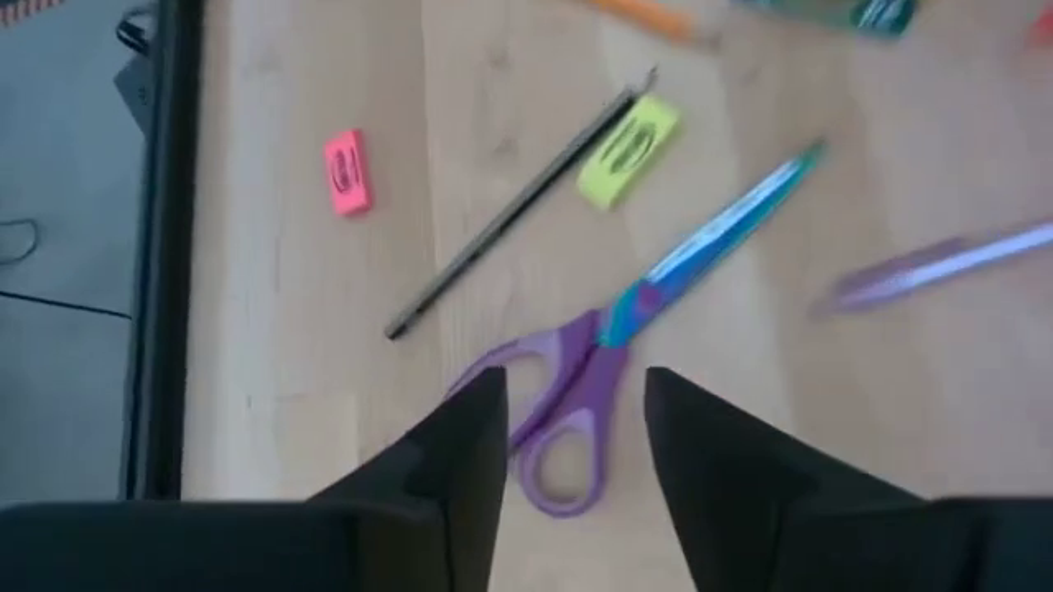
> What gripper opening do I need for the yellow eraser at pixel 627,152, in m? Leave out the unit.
0.022
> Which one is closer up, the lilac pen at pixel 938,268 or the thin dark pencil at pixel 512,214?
lilac pen
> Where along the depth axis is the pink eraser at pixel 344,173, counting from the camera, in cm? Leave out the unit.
27.5
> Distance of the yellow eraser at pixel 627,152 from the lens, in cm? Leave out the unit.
22.7
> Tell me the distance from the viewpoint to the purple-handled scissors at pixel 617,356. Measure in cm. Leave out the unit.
21.3
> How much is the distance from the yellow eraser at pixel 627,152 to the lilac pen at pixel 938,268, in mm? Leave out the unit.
121
